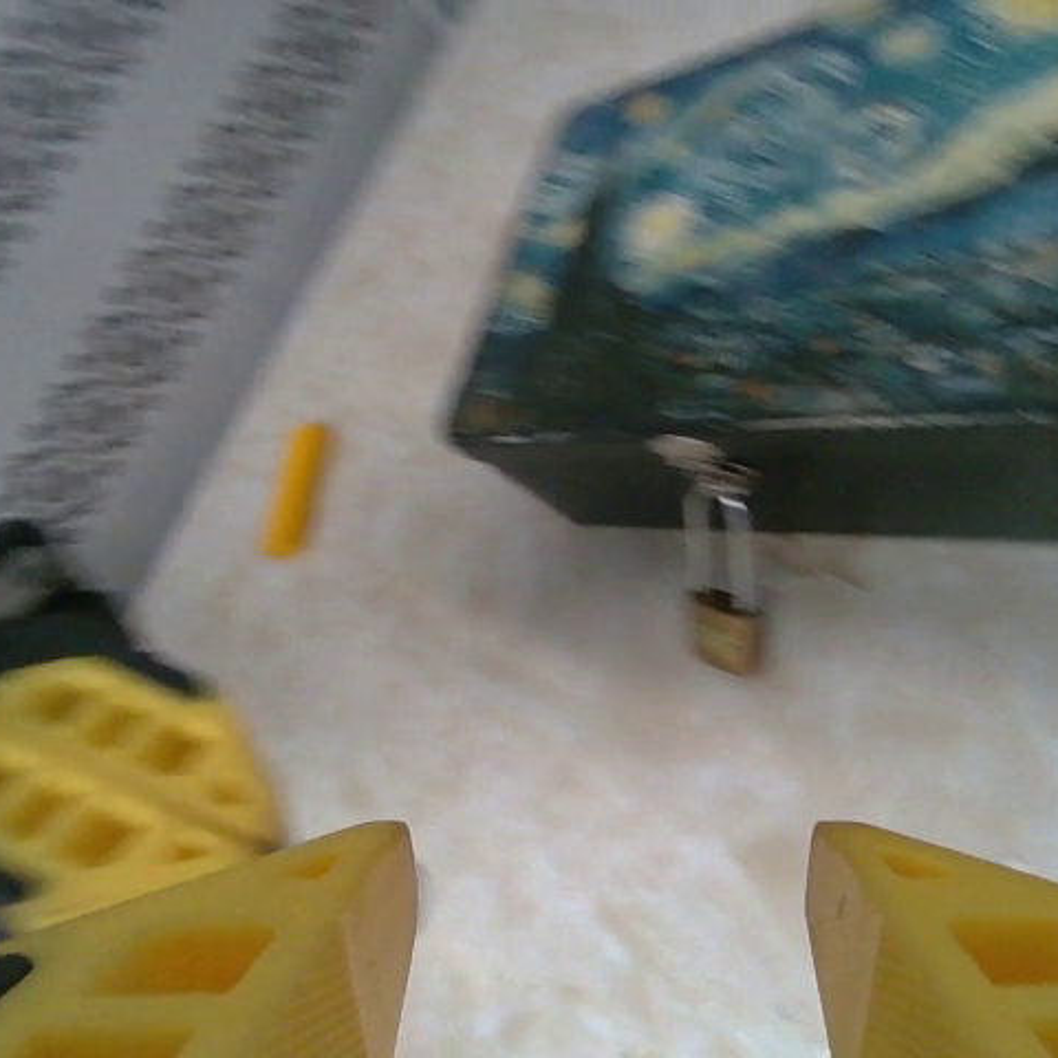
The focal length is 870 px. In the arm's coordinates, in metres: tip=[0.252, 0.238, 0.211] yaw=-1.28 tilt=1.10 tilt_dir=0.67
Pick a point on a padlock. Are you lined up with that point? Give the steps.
Padlock: at (728, 631)
Where the gripper would land if lowered straight down: (1034, 966)
Error right in the picture: about -0.074 m
Error up in the picture: about 0.113 m
Picture right, in the arm's axes = (cos(yaw), sin(yaw)) = (cos(-1.28), sin(-1.28)) = (0.287, -0.958)
Picture up, in the arm's axes = (-sin(yaw), cos(yaw)) = (0.958, 0.287)
Move = error right * picture right + error up * picture up = -0.074 * (0.287, -0.958) + 0.113 * (0.958, 0.287) = (0.087, 0.103) m
Goal = tip + move = (0.252, 0.238) + (0.087, 0.103) = (0.339, 0.341) m
Length of the move = sqrt(0.087^2 + 0.103^2) = 0.135 m
Lined up (within 0.02 m)? 0.135 >= 0.02, so no
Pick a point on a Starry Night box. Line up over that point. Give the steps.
Starry Night box: at (849, 265)
Where the gripper would land if lowered straight down: (1034, 966)
Error right in the picture: about 0.010 m (measured in the arm's xy plane; from this camera angle, the point appears left of the landing spot)
Error up in the picture: about 0.189 m
Picture right, in the arm's axes = (cos(yaw), sin(yaw)) = (cos(-1.28), sin(-1.28)) = (0.287, -0.958)
Picture up, in the arm's axes = (-sin(yaw), cos(yaw)) = (0.958, 0.287)
Move = error right * picture right + error up * picture up = 0.010 * (0.287, -0.958) + 0.189 * (0.958, 0.287) = (0.184, 0.045) m
Goal = tip + move = (0.252, 0.238) + (0.184, 0.045) = (0.436, 0.283) m
Length of the move = sqrt(0.184^2 + 0.045^2) = 0.189 m
Lined up before moving (within 0.02 m)? 0.189 >= 0.02, so no
